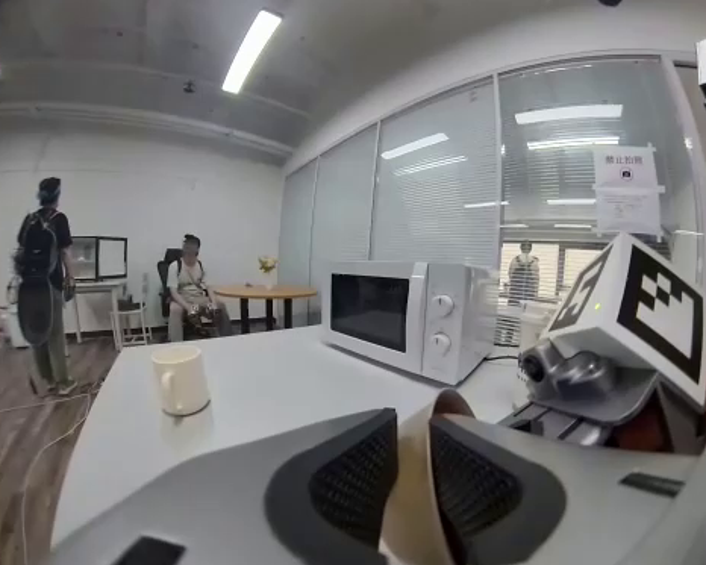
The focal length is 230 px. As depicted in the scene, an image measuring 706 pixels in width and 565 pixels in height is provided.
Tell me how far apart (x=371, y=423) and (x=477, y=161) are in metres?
1.58

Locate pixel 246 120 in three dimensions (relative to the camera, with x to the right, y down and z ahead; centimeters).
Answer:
(-163.1, -231.4, 292.9)

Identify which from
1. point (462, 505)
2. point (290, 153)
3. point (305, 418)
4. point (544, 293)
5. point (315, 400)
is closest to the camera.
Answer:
point (462, 505)

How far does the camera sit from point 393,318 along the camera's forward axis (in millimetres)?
489

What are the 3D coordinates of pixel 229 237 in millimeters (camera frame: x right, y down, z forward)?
(-1777, -649, 3202)

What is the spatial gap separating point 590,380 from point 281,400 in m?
0.42

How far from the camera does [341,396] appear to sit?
0.39 m

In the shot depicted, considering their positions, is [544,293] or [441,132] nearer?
[544,293]

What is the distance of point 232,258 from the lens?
10.580 feet

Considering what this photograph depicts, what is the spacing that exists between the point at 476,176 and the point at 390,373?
4.308 feet

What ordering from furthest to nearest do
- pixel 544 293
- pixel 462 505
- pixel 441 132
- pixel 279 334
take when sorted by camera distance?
pixel 441 132 > pixel 544 293 > pixel 279 334 > pixel 462 505

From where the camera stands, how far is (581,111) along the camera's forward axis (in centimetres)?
67.7

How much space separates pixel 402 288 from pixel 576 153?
1256 mm

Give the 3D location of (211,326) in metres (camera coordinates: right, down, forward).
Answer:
(-1.537, 0.447, 2.349)

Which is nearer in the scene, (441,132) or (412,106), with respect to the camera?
(441,132)

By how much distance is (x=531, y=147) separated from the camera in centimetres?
93.8

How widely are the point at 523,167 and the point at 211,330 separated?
3.03 m

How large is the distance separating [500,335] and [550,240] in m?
0.59

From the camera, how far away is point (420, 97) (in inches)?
59.95

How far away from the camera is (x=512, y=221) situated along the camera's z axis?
1.04m

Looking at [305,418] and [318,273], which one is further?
[318,273]

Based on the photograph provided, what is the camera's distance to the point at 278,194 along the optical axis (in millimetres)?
3602

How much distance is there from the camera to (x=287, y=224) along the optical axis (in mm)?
3357
